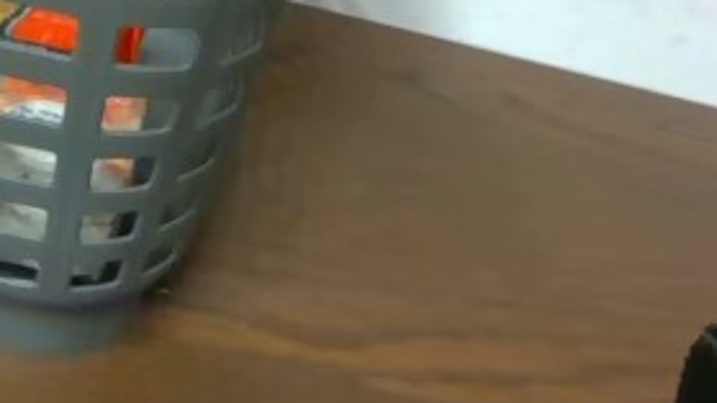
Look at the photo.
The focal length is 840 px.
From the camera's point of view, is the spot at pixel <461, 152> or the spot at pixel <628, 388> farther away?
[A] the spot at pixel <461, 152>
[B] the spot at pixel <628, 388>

A

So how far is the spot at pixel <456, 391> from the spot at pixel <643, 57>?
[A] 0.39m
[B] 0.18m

A

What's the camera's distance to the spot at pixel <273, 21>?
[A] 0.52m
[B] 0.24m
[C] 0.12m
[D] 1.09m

B

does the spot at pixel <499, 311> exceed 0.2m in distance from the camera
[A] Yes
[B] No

A

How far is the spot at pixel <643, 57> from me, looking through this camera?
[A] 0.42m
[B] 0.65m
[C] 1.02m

B

